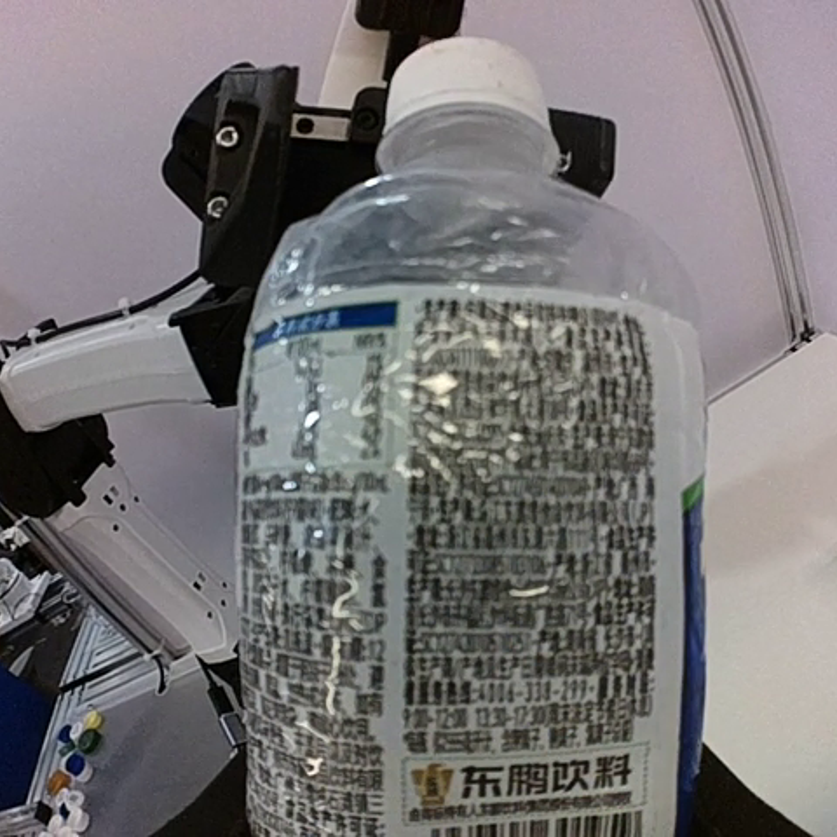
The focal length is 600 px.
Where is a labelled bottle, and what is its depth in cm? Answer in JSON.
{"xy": [473, 384], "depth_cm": 5.8}
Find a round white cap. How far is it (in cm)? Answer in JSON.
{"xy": [454, 70], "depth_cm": 8.8}
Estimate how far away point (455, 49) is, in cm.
9.0
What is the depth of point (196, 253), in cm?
55.8
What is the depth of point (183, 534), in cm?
68.2
